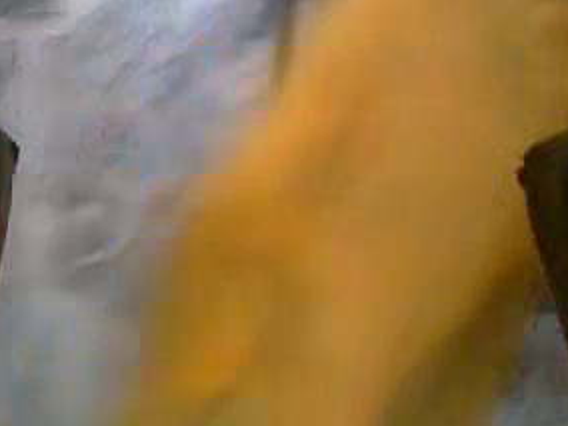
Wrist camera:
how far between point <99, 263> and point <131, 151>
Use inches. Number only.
7.0
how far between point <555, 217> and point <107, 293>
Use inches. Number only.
35.0
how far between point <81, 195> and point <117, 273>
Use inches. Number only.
4.9
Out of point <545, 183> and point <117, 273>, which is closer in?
point <545, 183>
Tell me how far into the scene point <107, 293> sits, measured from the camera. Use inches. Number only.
37.3
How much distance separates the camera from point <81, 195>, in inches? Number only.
40.2
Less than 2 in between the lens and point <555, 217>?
No
